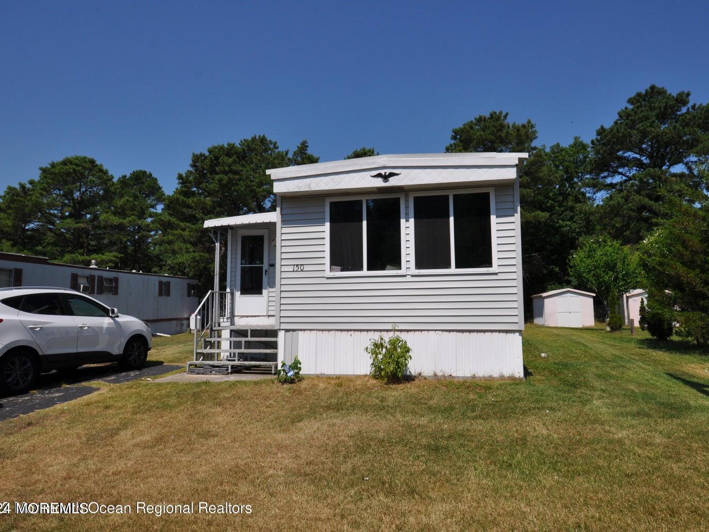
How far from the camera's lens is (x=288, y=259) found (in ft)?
25.9

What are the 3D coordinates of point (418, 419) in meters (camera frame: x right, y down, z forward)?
(0.73, 1.75, 5.19)

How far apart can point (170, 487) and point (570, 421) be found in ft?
13.1

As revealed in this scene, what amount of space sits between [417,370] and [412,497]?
3.97 metres

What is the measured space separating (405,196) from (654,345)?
28.6 ft

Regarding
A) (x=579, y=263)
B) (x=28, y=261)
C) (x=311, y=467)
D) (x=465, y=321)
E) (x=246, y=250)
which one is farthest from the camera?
(x=579, y=263)

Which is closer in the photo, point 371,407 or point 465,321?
point 371,407

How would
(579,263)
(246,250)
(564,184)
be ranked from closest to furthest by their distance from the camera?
1. (246,250)
2. (579,263)
3. (564,184)

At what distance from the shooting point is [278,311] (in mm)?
7817

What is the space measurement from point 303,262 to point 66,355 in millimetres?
4118

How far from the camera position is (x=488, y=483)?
3.43 m

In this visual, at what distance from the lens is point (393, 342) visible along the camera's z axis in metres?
7.01

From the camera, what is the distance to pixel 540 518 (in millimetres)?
2876

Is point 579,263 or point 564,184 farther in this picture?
point 564,184

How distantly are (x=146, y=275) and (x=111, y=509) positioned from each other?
17.4 meters

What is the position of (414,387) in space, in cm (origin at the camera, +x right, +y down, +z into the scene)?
(88, 177, 662)

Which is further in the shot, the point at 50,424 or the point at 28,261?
the point at 28,261

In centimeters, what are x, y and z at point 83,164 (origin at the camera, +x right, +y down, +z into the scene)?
(-1783, -669, 3040)

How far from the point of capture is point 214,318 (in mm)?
9018

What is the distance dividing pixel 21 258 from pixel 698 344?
59.7 feet

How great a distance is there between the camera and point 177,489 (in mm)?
3530

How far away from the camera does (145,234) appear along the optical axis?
1261 inches

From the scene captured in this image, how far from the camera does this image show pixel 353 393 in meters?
6.46
